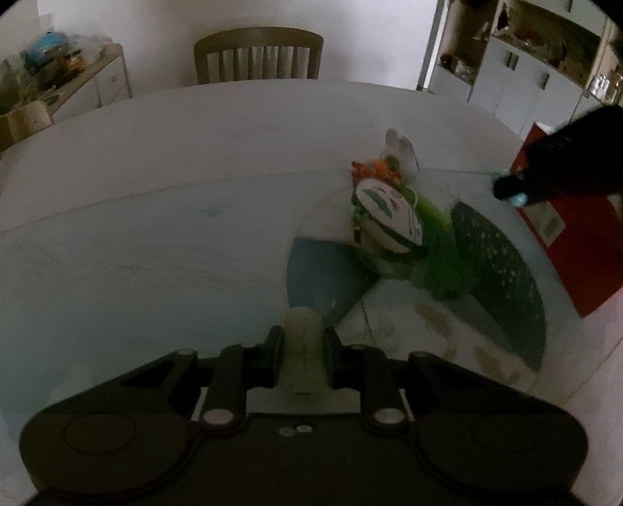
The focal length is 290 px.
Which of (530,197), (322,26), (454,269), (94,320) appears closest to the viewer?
(530,197)

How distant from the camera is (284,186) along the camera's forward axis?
10.47 inches

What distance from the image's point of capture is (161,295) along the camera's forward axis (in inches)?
7.47

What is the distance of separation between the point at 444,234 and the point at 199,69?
3.148ft

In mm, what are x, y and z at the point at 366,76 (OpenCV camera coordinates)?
(263, -831, 1061)

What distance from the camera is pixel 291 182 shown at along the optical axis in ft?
0.885

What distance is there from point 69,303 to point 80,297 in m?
0.012

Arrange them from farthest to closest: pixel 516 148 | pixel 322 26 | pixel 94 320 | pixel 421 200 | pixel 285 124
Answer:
1. pixel 322 26
2. pixel 516 148
3. pixel 285 124
4. pixel 421 200
5. pixel 94 320

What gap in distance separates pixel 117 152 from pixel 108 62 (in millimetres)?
728

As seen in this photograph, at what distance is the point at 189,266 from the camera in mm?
206

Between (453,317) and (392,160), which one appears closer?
(453,317)

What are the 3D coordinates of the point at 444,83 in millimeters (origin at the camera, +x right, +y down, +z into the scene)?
(1363, -1787, 2210)

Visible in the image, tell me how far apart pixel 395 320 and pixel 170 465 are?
175 millimetres

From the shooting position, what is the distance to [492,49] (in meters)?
1.497

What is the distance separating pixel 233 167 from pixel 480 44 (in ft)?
9.344

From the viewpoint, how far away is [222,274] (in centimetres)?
20.4

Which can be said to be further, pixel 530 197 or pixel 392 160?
pixel 392 160

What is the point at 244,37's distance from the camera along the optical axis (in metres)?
0.748

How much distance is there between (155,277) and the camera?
0.650 ft

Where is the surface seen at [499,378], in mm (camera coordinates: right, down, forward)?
(141, 82, 166)

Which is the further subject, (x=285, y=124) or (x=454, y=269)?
(x=285, y=124)

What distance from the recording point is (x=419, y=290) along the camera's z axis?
0.681 feet

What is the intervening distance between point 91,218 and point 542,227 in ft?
1.598
